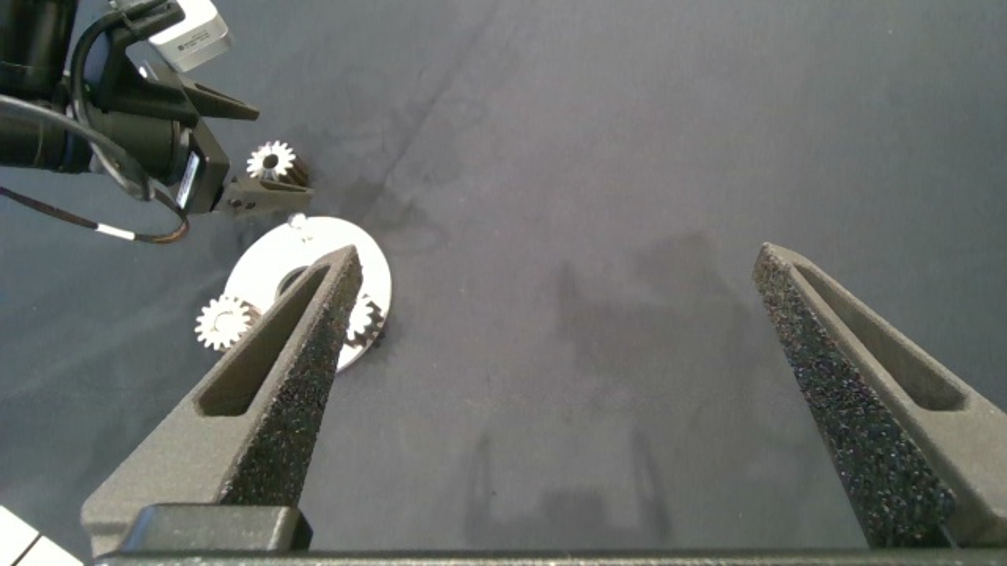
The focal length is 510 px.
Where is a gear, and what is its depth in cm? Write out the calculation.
Pixel: (228, 316)
Endpoints: (203, 342), (243, 302)
Apparent span = sqrt((243 - 203)**2 + (342 - 302)**2) = 57 px
Physical span ~ 4.4 cm
Depth = focal length * physical span / apparent span = 510 * 4.4 / 57 = 39.4 cm
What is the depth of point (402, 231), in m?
0.43
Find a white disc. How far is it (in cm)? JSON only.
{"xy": [285, 252], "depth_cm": 42.3}
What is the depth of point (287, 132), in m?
0.48
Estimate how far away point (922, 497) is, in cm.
7.2
